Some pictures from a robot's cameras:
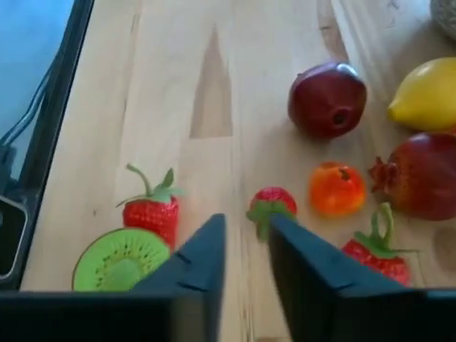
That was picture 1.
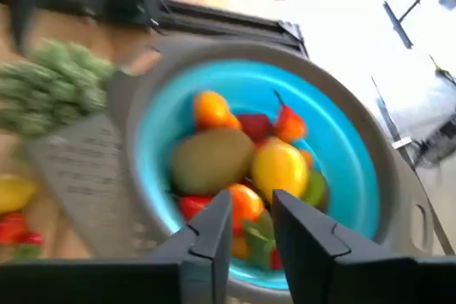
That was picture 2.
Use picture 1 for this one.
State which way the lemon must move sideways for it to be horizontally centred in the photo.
left

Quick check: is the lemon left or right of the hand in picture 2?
left

